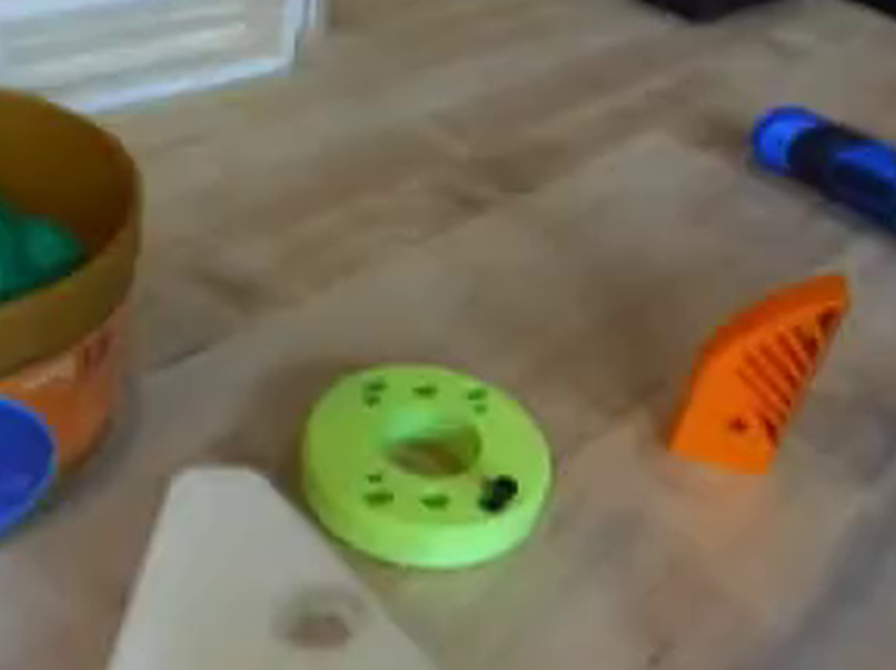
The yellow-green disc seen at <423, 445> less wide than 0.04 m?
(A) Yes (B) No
(B)
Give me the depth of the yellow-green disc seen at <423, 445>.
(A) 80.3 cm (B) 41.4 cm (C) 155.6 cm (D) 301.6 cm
(B)
